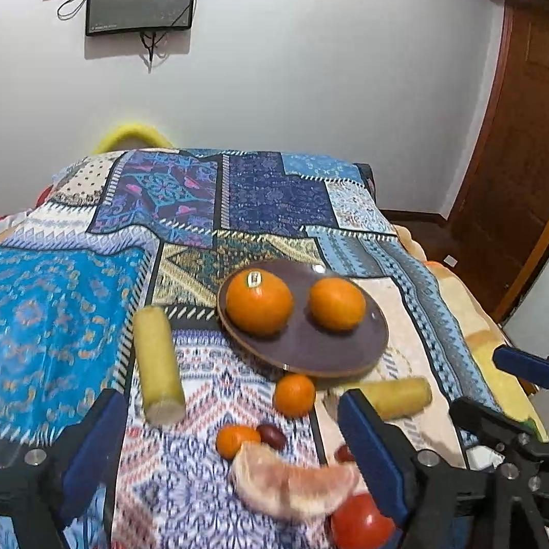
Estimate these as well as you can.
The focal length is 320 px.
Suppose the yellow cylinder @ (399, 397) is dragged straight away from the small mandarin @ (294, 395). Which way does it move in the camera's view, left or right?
right
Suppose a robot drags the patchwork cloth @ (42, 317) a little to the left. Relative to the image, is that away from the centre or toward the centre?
away from the centre
